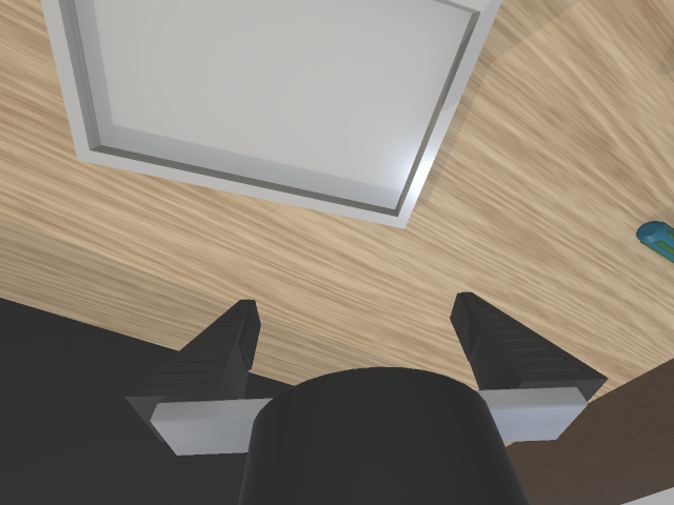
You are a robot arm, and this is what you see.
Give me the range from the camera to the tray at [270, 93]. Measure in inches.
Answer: The camera is 6.3 inches from the tray at [270, 93].
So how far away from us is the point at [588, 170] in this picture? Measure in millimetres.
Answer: Looks like 190 millimetres.
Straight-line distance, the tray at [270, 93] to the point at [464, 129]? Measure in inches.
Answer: They're about 4.3 inches apart.
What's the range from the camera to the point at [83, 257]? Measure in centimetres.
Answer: The point at [83, 257] sits about 21.9 centimetres away.
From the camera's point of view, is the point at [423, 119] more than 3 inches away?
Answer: Yes.
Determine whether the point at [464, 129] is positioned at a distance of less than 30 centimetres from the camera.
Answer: Yes.
